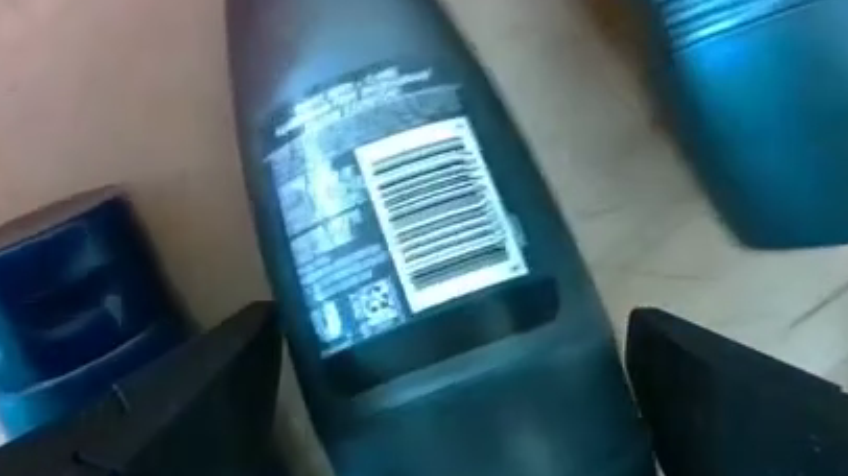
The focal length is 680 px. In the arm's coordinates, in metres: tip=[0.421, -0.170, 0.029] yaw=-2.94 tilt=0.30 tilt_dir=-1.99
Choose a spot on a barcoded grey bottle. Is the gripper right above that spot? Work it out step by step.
Barcoded grey bottle: at (387, 209)
Where the gripper would land: (457, 333)
Offset right in the image ≈ -0.015 m
Offset up in the image ≈ 0.022 m
Image right, in the arm's axes = (cos(yaw), sin(yaw)) = (cos(-2.94), sin(-2.94)) = (-0.980, -0.200)
Image up, in the arm's axes = (-sin(yaw), cos(yaw)) = (0.200, -0.980)
Move = offset right * image right + offset up * image up = -0.015 * (-0.980, -0.200) + 0.022 * (0.200, -0.980) = (0.019, -0.019) m
Target = tip + move = (0.421, -0.170) + (0.019, -0.019) = (0.440, -0.189) m
Distance to move = sqrt(0.019^2 + (-0.019)^2) = 0.027 m
Lined up (within 0.02 m)? 0.027 >= 0.02, so no
